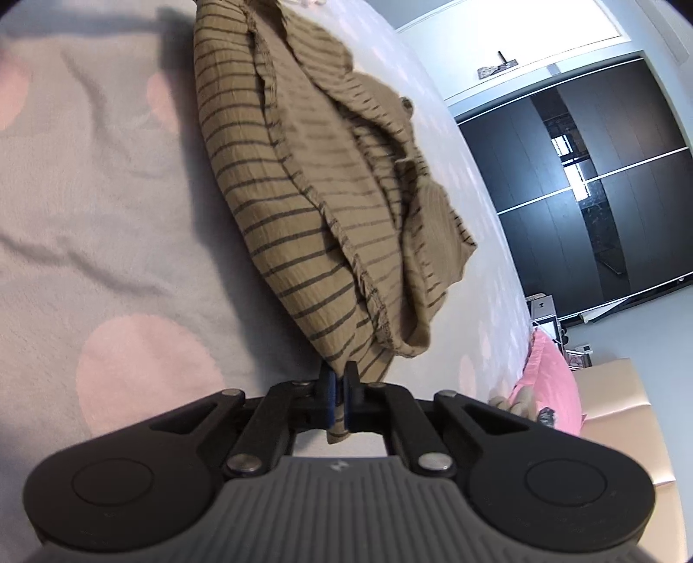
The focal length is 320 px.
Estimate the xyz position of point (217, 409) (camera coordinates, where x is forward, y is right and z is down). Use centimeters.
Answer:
(7.7, -3.3, 3.1)

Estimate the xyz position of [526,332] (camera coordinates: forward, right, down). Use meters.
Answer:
(1.169, 0.757, 0.162)

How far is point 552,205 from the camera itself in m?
1.947

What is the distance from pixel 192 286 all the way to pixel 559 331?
188.2cm

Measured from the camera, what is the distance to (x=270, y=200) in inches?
5.65

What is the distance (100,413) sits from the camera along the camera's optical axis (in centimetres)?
9.6

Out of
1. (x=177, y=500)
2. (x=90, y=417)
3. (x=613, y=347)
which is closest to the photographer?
(x=177, y=500)

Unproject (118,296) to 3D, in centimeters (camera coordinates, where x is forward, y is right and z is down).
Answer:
(11.6, -9.6, 0.2)

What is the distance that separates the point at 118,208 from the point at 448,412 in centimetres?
15.6

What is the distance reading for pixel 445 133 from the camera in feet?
3.012

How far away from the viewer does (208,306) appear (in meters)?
0.153

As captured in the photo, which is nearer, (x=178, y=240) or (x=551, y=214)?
(x=178, y=240)

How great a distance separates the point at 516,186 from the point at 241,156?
8.002 feet

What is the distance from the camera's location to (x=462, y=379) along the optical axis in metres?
0.414

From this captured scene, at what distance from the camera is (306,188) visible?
0.524ft

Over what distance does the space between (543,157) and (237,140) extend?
98.18 inches

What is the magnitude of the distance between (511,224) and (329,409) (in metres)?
2.464

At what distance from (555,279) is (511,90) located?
1.451 m

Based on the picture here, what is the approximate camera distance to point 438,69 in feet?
6.615

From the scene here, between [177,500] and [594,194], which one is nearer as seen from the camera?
[177,500]

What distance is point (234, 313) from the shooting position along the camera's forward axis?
6.49 inches

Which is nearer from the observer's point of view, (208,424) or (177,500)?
(177,500)

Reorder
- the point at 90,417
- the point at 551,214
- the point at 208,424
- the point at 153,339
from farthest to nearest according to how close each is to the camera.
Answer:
the point at 551,214 > the point at 153,339 > the point at 90,417 > the point at 208,424
